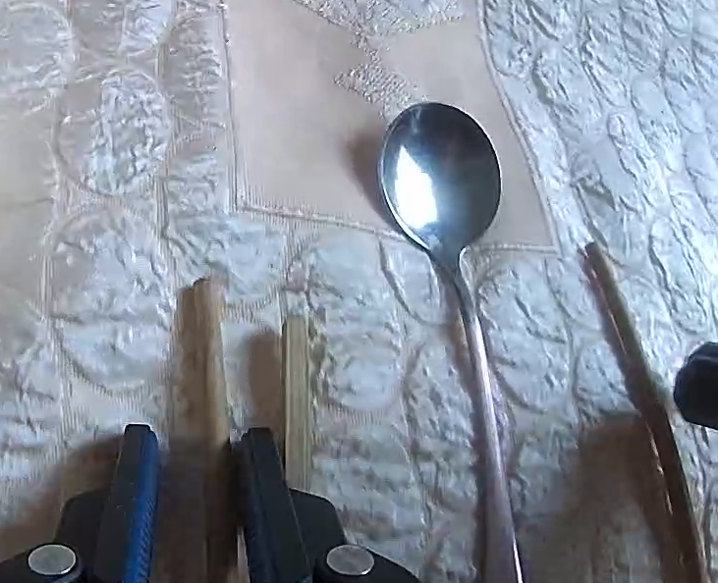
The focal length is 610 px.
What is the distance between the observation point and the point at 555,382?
161 mm

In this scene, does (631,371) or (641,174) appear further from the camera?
(641,174)

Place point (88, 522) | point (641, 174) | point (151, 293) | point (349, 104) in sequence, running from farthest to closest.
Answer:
point (641, 174) → point (349, 104) → point (151, 293) → point (88, 522)

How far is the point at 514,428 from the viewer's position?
150 mm

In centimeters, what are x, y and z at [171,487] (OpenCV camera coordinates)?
(-3.6, 4.0, 11.3)

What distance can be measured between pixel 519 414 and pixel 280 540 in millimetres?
86

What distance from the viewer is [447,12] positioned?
0.198m

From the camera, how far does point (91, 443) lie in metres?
0.110

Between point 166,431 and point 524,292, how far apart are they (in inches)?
4.11

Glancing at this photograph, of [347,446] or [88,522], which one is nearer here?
[88,522]

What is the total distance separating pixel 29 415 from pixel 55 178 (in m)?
0.059

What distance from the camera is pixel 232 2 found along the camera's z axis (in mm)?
167

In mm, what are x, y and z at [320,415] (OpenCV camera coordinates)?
(-8, 27, 132)

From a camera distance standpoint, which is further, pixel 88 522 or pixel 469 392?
pixel 469 392

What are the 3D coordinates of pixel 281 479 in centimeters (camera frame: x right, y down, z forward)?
(-1.2, 3.2, 9.9)

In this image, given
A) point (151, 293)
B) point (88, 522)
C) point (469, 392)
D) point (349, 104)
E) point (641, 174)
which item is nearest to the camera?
point (88, 522)

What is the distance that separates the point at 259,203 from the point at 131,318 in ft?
0.143

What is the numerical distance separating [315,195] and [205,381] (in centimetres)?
5.7

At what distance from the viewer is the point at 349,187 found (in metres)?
0.159

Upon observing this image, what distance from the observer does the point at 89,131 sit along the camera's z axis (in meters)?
0.137

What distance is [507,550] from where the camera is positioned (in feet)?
0.448

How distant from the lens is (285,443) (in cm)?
12.6
